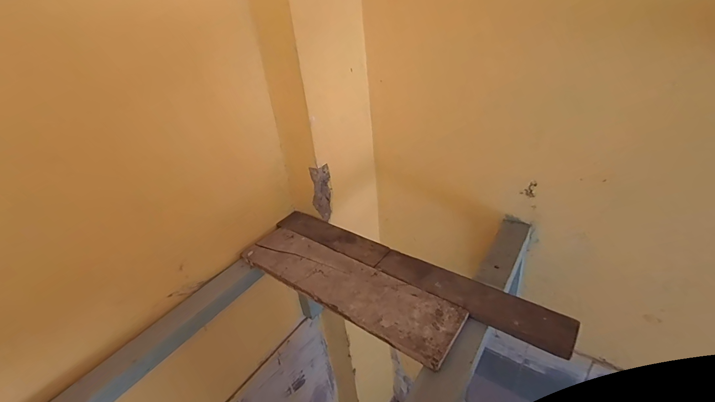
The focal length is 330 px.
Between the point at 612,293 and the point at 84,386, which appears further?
the point at 612,293

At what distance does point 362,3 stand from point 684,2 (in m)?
0.575

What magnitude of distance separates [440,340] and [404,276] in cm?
14.9

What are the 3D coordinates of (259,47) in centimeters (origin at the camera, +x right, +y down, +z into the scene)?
(-20.7, -32.3, 68.7)

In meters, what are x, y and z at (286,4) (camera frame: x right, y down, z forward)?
(-0.132, -0.369, 0.613)

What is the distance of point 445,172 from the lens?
84.5cm

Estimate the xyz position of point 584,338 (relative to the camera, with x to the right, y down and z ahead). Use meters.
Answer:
(0.578, 0.350, 0.833)

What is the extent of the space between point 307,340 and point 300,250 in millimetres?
474

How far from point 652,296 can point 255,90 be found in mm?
965

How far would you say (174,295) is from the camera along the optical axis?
0.645 meters

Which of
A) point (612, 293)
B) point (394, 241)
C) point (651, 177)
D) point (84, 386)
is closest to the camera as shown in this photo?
point (84, 386)

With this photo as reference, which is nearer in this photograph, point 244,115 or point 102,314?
point 102,314

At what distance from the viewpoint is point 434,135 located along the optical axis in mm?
825

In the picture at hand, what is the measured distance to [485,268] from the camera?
663 mm

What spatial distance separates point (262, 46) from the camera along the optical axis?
26.90 inches

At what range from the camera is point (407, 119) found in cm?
84.0

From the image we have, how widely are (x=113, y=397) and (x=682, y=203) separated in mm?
1046

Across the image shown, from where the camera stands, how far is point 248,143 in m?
0.758

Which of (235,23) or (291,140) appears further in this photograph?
(291,140)

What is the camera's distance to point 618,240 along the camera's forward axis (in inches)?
26.41

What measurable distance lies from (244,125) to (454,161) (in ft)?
1.673

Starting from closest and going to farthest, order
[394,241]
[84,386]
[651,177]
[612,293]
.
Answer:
[84,386], [651,177], [612,293], [394,241]

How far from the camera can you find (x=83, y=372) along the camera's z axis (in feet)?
1.846
